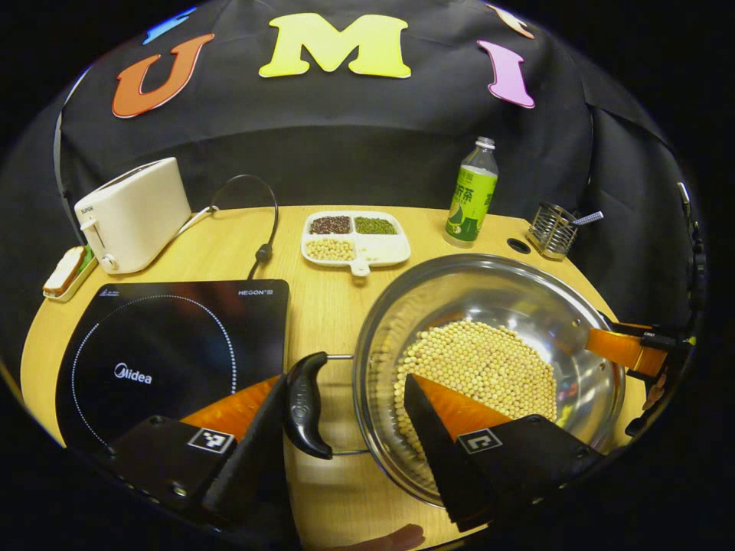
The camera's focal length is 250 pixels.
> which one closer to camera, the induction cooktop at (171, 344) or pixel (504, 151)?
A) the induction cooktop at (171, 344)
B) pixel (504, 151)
A) the induction cooktop at (171, 344)
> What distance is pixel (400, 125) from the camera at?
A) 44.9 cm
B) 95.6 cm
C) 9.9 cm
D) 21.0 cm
A) 44.9 cm
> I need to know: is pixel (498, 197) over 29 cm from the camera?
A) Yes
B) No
A) Yes
